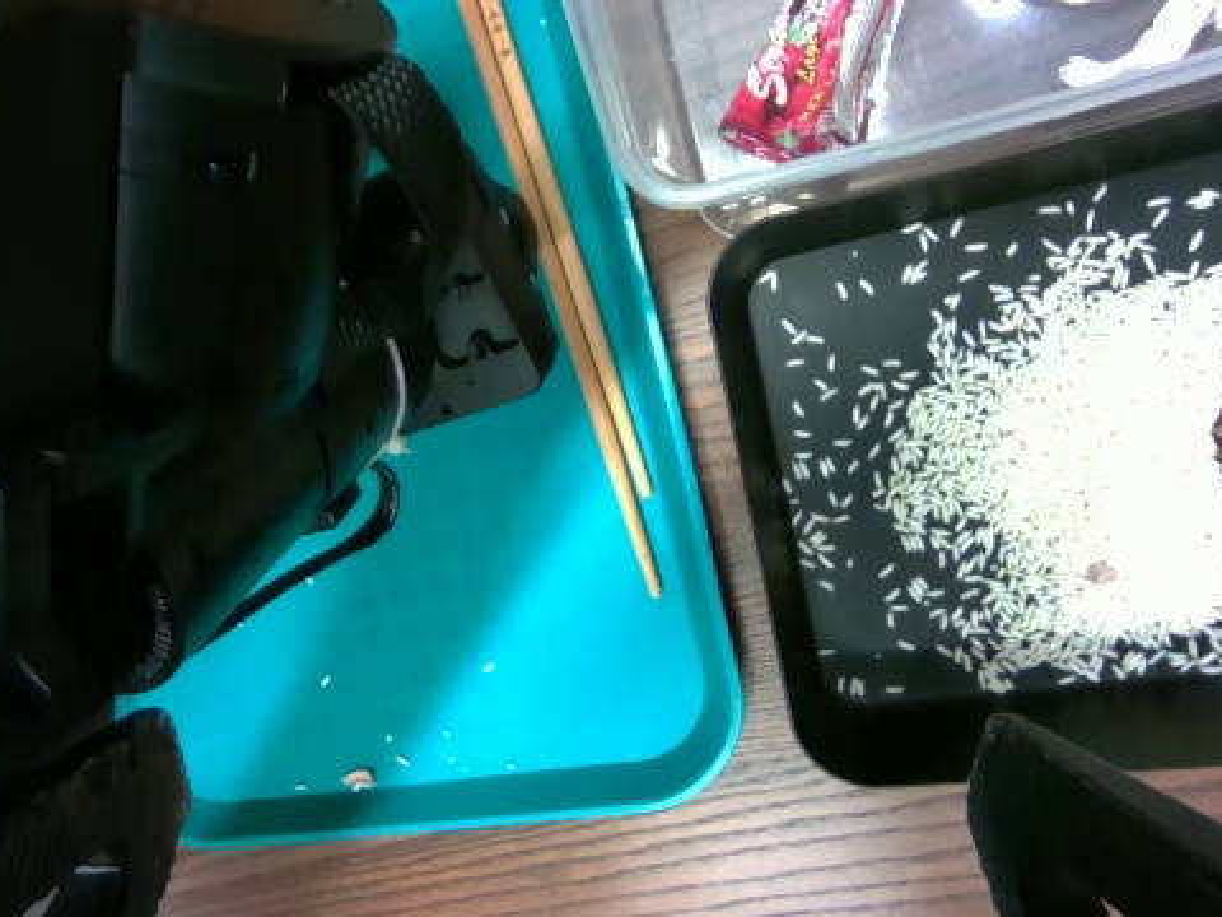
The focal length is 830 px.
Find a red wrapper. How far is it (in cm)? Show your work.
Position in the image: (787, 123)
Edges: (757, 62), (866, 89)
Size in the image = √((866 − 757)² + (89 − 62)²) = 112 px
True size ≈ 3.5 cm
Distance from the camera = focal length × true size / size in the image = 830 × 3.5 / 112 = 25.9 cm
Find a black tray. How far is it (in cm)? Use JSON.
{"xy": [1167, 722], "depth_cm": 26.8}
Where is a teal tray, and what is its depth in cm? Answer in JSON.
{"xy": [543, 683], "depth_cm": 33.4}
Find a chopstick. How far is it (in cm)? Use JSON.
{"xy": [497, 59], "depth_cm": 29.7}
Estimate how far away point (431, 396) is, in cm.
22.5
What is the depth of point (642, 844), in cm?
33.5
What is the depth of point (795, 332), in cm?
28.7
